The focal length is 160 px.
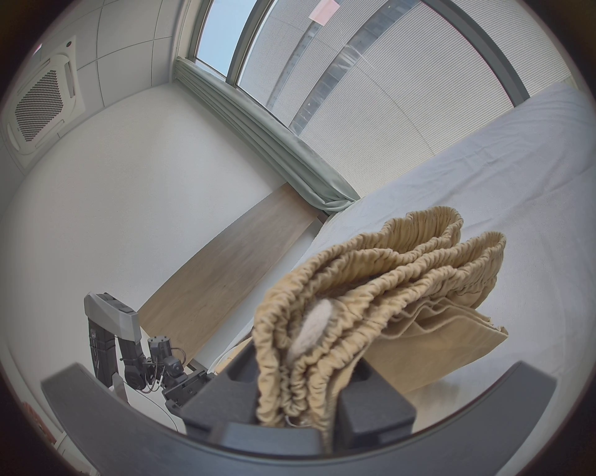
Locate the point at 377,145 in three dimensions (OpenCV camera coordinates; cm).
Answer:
(52.8, -62.2, 91.5)

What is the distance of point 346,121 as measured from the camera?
0.92 metres

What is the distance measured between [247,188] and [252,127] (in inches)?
20.10

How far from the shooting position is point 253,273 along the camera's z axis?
3.159 ft

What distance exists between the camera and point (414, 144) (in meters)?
0.77

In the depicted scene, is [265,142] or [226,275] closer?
[226,275]

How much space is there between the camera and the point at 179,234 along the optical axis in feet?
2.86

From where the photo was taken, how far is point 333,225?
1.09m

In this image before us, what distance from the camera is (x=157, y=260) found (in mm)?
761

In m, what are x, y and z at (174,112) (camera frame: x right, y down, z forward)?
(-1.203, -1.231, 1.058)

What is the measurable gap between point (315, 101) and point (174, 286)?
1503 millimetres

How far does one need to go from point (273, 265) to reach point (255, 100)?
1.37 m

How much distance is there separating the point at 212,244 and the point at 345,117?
1.20m

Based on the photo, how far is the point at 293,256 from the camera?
1.18 metres

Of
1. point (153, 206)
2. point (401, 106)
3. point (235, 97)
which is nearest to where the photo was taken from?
point (401, 106)

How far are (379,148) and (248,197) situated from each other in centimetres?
99.8

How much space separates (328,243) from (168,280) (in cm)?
92.6

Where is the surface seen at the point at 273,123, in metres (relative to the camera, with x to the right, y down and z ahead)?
(-0.184, -0.878, 1.059)

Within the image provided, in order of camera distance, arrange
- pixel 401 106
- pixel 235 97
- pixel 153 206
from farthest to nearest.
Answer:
1. pixel 235 97
2. pixel 153 206
3. pixel 401 106

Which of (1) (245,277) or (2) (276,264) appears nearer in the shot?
(1) (245,277)

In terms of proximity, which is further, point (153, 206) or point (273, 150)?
point (273, 150)

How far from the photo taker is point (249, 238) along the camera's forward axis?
1.03 meters

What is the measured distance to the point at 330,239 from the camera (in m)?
0.91
